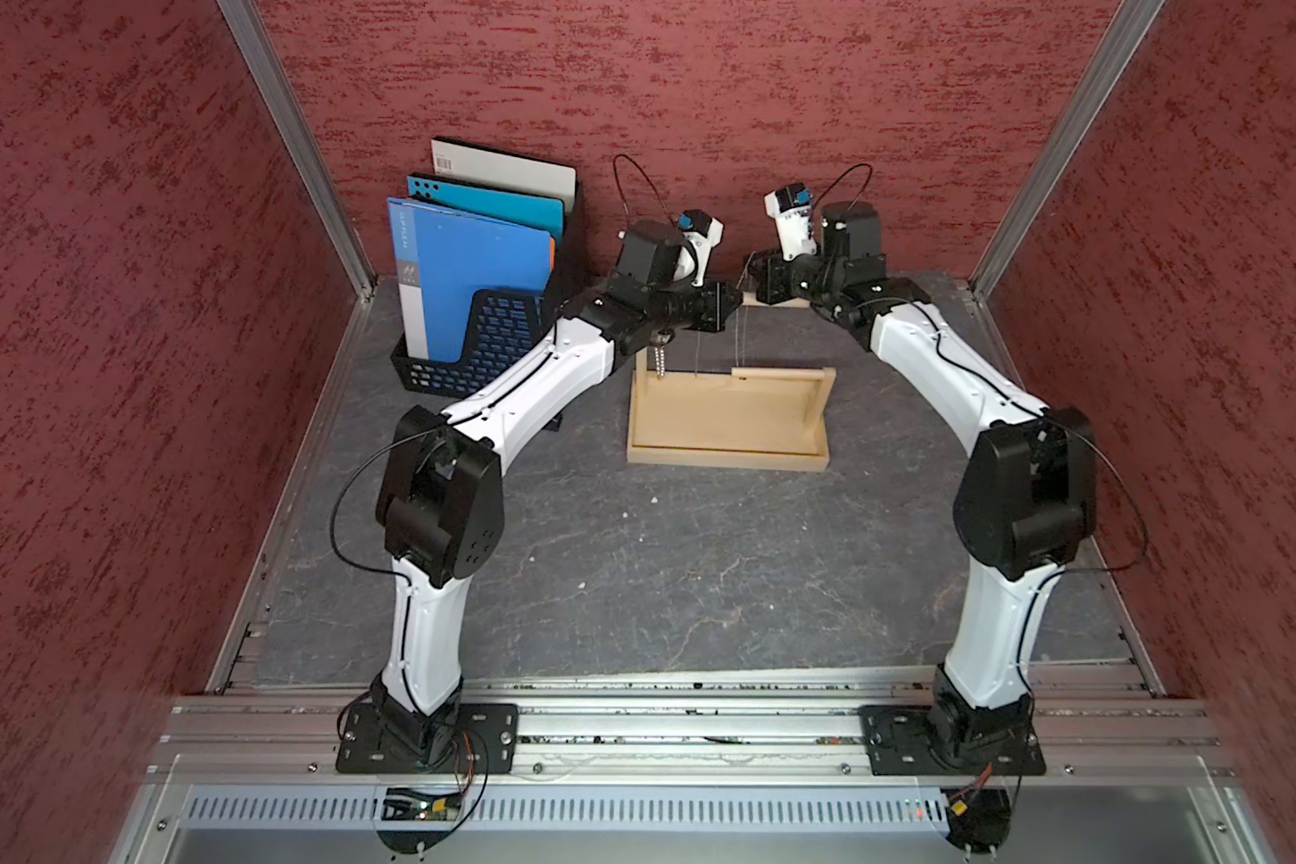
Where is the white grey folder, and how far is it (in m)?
(500, 171), 0.997 m
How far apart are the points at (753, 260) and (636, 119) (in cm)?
30.2
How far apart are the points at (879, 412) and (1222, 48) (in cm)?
62.2
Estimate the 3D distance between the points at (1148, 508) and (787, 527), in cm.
47.2
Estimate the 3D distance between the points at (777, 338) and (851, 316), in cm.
46.5
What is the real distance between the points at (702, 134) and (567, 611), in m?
0.731
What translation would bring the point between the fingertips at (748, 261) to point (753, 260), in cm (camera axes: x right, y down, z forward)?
0.4, 0.1, -2.0
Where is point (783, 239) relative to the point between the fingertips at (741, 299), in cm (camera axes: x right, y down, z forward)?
4.6, -7.3, -4.7
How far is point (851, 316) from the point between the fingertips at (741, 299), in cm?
19.9
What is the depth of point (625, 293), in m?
0.700
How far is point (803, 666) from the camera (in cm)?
81.1
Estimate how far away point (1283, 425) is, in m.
0.671
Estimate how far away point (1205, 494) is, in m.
0.780
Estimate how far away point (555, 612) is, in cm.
85.3
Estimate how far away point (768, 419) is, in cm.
103.4
